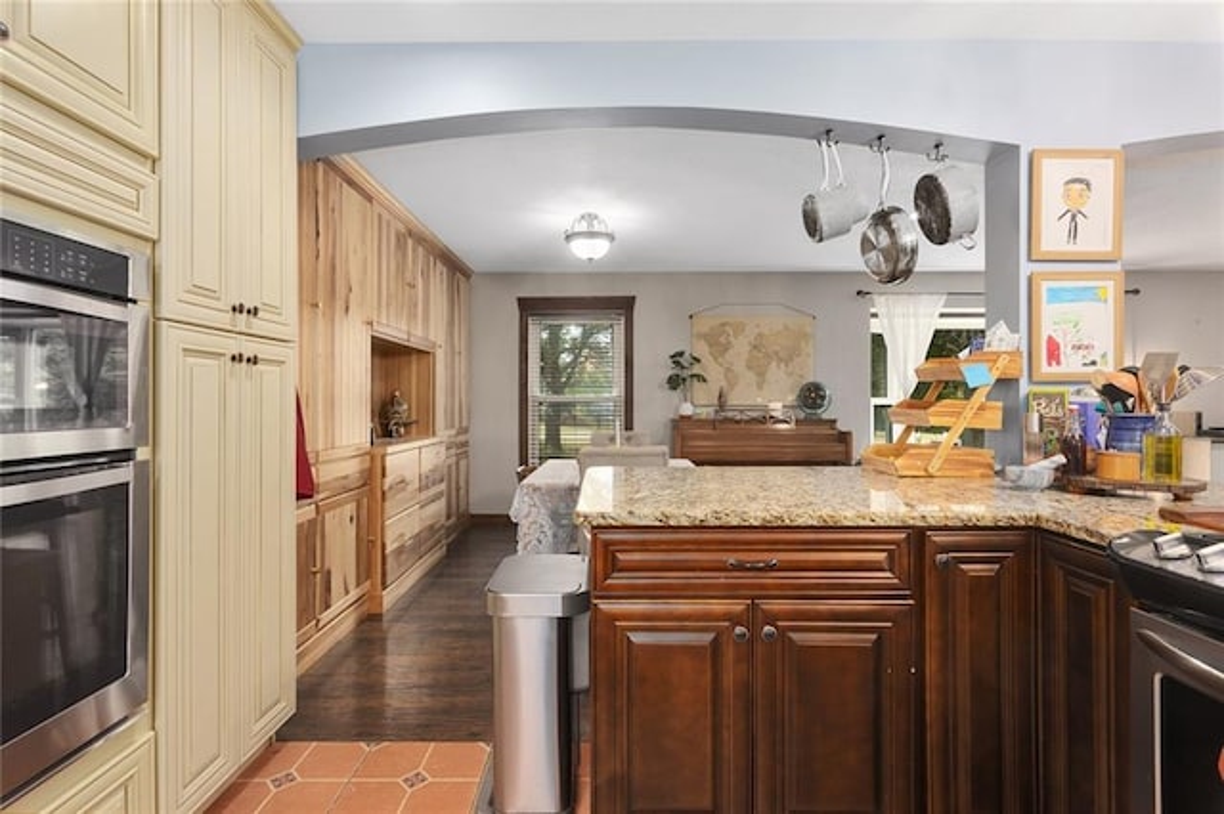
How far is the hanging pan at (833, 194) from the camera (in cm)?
243.6
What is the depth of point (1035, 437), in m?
2.141
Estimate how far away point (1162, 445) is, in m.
1.825
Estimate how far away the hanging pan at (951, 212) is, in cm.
227.3
